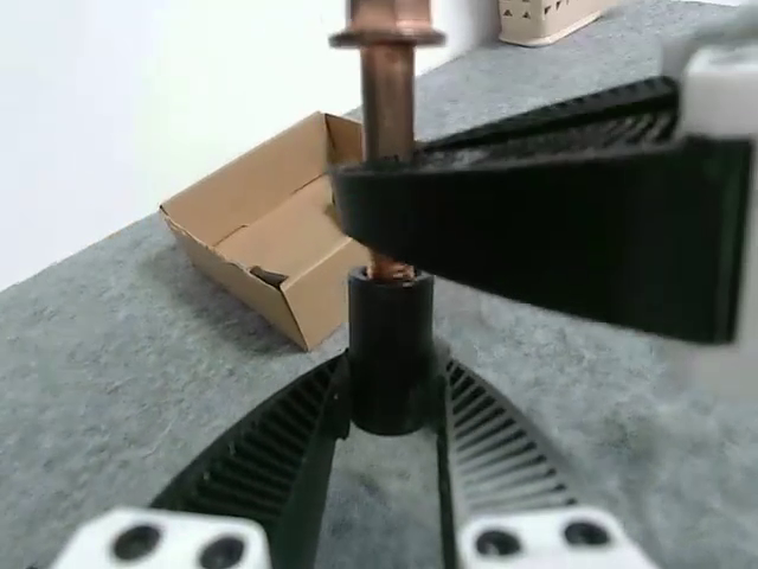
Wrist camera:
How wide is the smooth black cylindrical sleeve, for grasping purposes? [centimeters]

1.9

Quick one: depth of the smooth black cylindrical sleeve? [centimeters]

11.1

